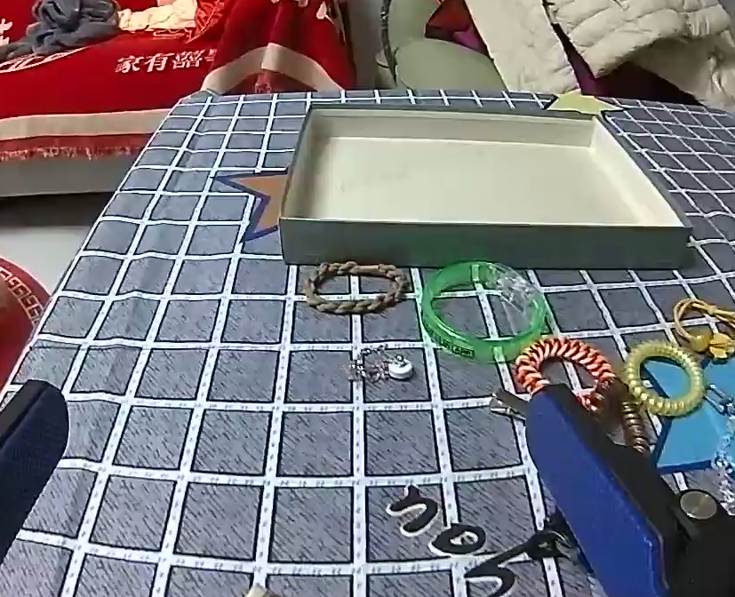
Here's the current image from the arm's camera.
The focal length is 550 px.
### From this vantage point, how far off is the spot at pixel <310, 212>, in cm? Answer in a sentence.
The camera sees the spot at pixel <310, 212> at a depth of 40.3 centimeters.

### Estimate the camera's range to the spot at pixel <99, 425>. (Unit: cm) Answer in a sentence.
The estimated depth of the spot at pixel <99, 425> from the camera is 24.8 centimeters.

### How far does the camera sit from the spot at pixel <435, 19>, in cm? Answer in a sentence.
Looking through the camera, the spot at pixel <435, 19> is about 110.9 centimeters away.

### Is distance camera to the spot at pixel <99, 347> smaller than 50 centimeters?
Yes.

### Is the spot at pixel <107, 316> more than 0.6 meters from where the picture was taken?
No.

